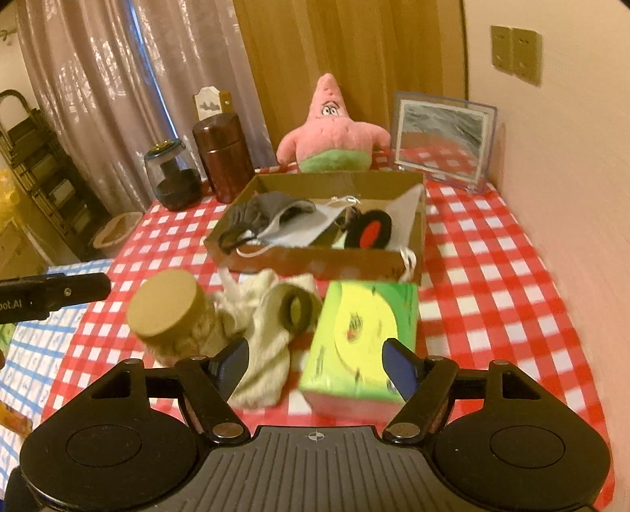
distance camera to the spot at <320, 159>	0.58m
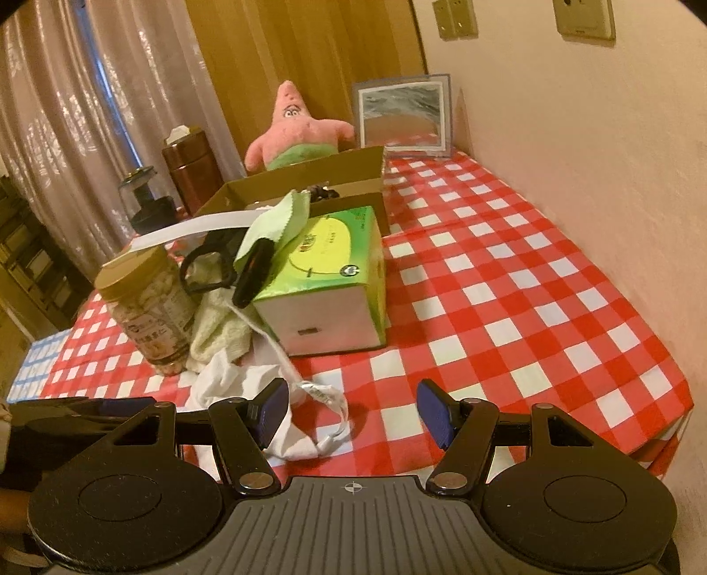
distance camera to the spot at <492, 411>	0.09m
